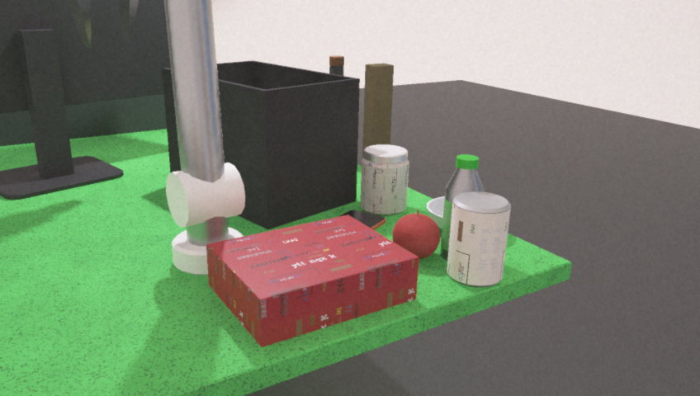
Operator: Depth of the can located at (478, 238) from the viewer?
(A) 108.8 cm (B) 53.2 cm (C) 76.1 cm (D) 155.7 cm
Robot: C
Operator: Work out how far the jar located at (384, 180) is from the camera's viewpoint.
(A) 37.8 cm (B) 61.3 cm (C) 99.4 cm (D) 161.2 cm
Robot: C
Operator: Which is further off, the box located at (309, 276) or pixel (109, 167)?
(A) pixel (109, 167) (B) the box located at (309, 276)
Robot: A
